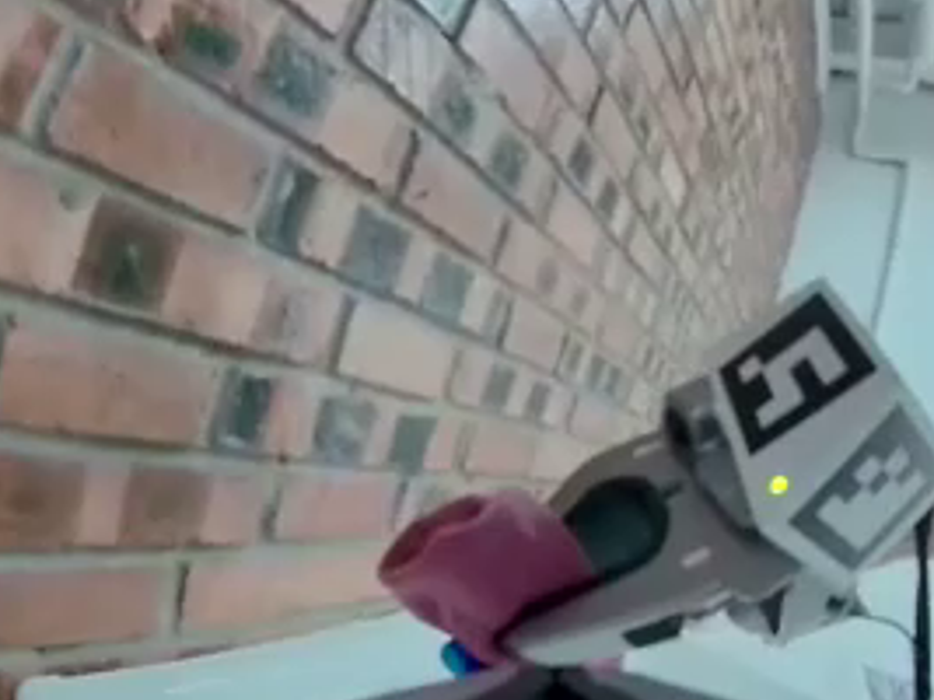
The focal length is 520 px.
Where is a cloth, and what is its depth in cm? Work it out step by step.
Position in the image: (487, 565)
Edge pixels: (424, 619), (550, 513)
Size in pixels = sqrt((550 - 424)**2 + (619 - 513)**2) = 165 px
Physical size ~ 7.0 cm
Depth = focal length * physical size / size in pixels = 520 * 7.0 / 165 = 22.1 cm
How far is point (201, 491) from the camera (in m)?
0.28
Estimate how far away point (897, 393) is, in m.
0.14
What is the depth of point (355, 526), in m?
0.40
